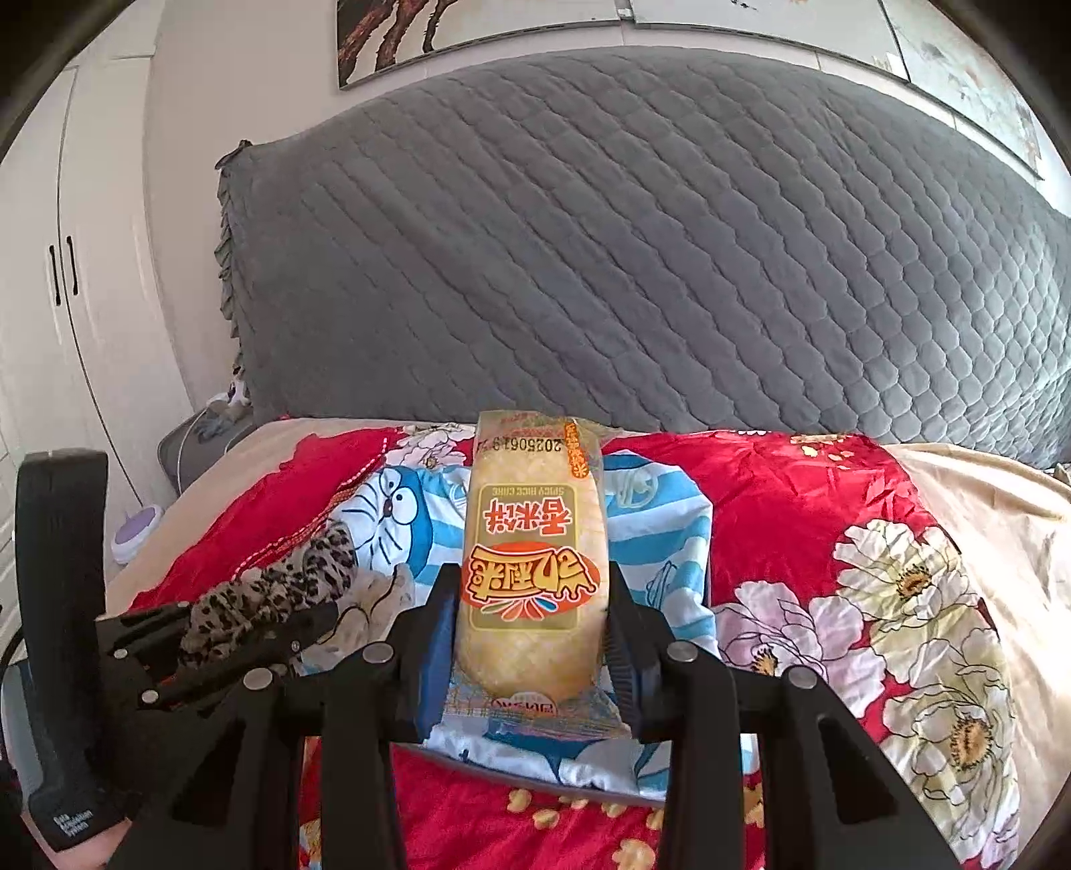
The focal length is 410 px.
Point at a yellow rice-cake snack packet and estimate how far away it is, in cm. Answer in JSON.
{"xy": [537, 566], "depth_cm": 10.1}
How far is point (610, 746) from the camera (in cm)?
18.5
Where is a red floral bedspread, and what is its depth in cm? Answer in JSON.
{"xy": [835, 572], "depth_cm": 24.5}
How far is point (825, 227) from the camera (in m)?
0.356
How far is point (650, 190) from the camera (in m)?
0.407
